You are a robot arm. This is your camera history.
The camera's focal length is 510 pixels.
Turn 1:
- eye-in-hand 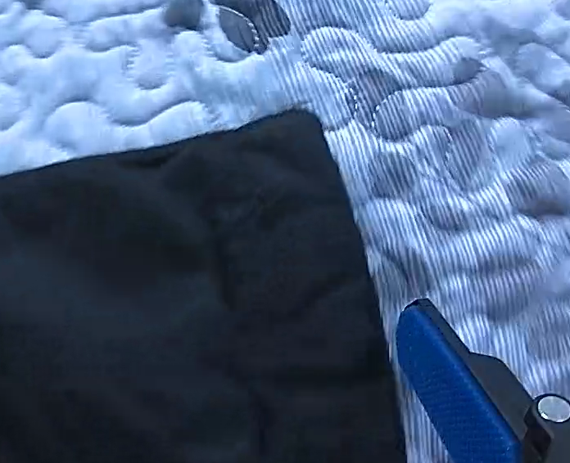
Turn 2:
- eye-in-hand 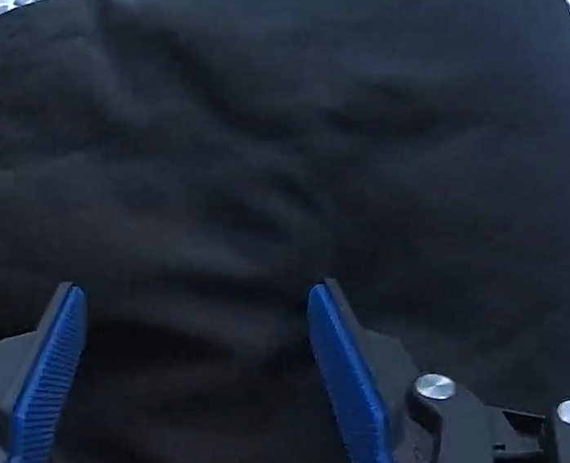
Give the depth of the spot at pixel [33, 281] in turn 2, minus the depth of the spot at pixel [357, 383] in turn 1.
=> 2.4 cm
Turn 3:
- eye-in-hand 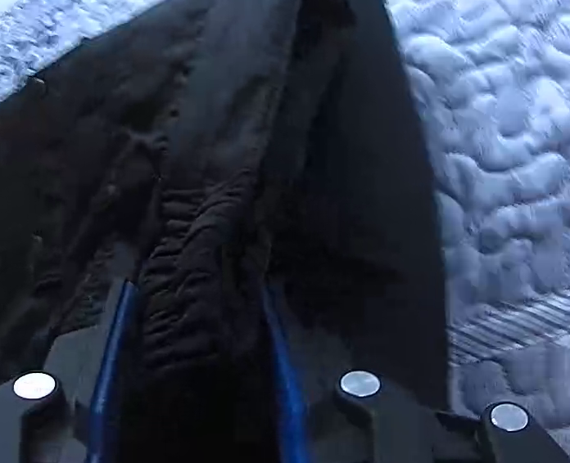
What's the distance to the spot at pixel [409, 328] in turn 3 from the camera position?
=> 17.2 cm
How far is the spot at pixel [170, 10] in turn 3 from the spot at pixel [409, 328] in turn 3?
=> 16.7 cm
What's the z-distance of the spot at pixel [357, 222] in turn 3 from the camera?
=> 17.1 cm
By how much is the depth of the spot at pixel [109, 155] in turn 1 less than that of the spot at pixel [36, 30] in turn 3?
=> 40.4 cm
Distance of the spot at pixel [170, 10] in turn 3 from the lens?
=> 20.6 cm
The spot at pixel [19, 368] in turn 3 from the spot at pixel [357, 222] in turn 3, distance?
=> 17.3 cm
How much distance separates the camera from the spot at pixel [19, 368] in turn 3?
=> 21.5 cm
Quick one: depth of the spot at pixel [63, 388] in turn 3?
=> 7.8 cm
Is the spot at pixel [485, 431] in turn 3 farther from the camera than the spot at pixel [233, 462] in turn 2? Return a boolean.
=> False
